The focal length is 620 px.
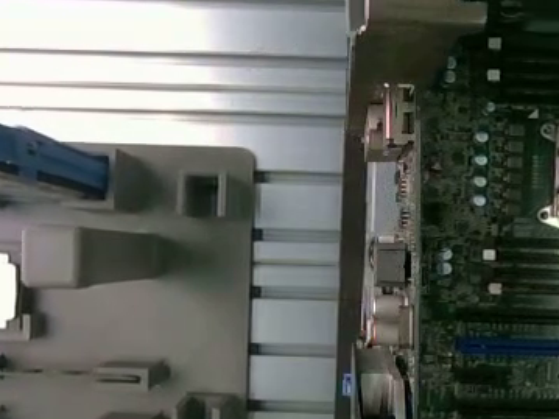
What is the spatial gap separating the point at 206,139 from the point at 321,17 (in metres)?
0.12

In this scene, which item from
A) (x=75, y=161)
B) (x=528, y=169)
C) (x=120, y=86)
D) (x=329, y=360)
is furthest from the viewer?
(x=120, y=86)

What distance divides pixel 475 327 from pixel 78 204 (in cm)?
26.8

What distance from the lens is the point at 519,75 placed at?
0.39 metres

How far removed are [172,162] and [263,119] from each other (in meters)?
0.07

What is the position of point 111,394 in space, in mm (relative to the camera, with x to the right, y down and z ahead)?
(-116, 128, 429)

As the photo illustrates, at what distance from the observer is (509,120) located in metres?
0.40

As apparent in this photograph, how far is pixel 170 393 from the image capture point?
0.43 metres

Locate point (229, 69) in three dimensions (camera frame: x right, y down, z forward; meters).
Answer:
(-0.033, -0.096, 0.444)

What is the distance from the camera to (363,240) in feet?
1.32

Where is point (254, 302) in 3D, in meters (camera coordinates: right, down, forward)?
(-0.017, 0.066, 0.431)

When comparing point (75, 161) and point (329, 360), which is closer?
point (75, 161)

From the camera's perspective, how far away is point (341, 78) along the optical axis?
1.422 ft

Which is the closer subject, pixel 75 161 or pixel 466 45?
pixel 75 161

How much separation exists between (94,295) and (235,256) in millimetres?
102

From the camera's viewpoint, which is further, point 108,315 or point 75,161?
point 108,315

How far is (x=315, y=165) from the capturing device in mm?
432

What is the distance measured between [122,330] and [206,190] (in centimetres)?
11.8

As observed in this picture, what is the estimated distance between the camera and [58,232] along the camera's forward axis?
0.30 metres

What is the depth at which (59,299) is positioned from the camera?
17.38 inches

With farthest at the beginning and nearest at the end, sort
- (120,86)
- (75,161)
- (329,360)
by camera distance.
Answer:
(120,86), (329,360), (75,161)

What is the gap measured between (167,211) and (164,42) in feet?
0.38

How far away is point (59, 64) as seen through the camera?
0.46m
